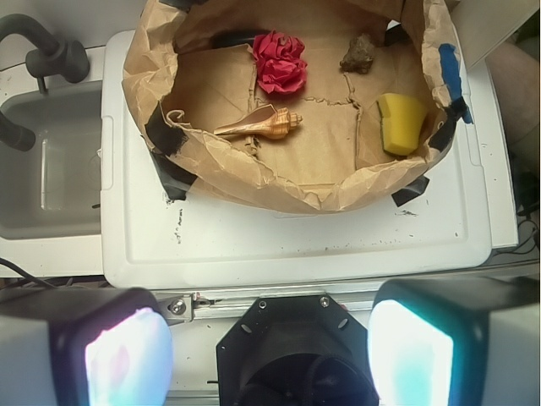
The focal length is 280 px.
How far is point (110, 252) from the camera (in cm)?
28.3
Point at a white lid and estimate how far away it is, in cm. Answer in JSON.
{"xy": [296, 245], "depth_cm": 27.8}
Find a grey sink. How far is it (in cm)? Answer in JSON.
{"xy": [46, 168], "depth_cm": 34.8}
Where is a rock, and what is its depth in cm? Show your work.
Position in the image: (358, 53)
Opposite edges: (348, 50), (372, 62)
Span in the image = √((372 − 348)² + (62 − 50)²) = 27 px
Real span ≈ 2.7 cm
Depth = focal length × real span ÷ span in the image = 280 × 2.7 ÷ 27 = 28.0 cm
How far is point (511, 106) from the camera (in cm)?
38.7
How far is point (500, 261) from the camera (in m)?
0.282
